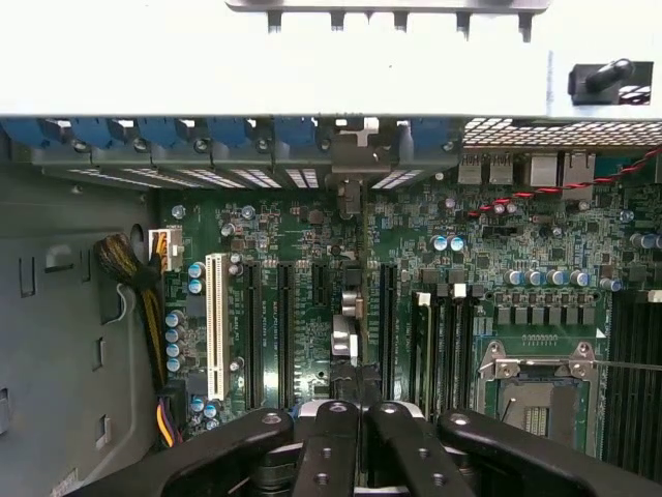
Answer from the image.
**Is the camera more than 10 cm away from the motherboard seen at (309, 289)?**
yes

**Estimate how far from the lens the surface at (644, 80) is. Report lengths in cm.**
Somewhere near 9 cm.

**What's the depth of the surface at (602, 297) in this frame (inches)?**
About 10 in.

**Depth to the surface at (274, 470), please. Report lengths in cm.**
Somewhere near 9 cm.

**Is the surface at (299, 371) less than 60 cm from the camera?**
yes

